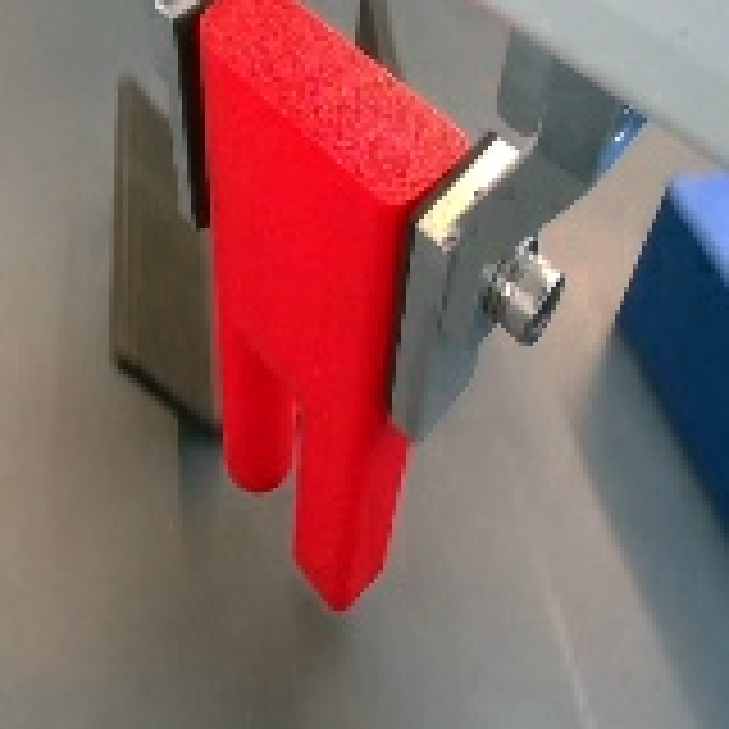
* **lens-to-spot at (43,179) distance:** 30.6 centimeters.
* **the spot at (330,116) camera depth:** 12.0 centimeters.
* **lens-to-spot at (184,47) distance:** 13.5 centimeters.
